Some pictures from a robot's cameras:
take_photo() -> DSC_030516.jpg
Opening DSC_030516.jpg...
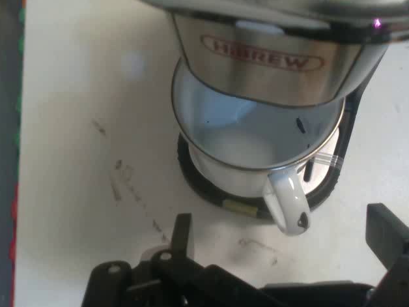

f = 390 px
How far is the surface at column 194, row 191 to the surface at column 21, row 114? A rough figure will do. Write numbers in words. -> Sixteen centimetres.
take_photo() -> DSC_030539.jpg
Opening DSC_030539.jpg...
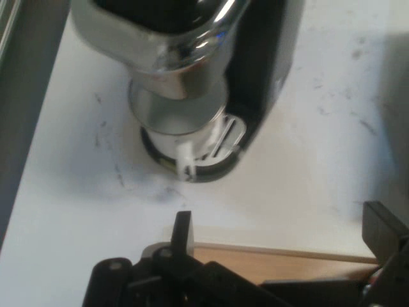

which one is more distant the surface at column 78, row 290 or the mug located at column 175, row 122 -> The surface at column 78, row 290.
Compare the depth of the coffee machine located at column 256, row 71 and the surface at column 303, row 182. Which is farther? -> The surface at column 303, row 182.
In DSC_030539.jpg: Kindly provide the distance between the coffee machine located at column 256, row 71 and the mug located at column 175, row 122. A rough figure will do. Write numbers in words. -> Nine centimetres.
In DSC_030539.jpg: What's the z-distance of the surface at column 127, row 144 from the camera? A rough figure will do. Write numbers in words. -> Forty-three centimetres.
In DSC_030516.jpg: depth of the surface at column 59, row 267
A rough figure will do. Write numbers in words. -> Twenty-eight centimetres.
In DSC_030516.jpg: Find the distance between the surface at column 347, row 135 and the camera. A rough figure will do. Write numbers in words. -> Twenty-seven centimetres.
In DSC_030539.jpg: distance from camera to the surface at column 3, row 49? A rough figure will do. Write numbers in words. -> Fifty-one centimetres.
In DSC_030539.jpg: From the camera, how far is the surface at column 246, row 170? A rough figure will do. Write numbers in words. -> Forty-one centimetres.
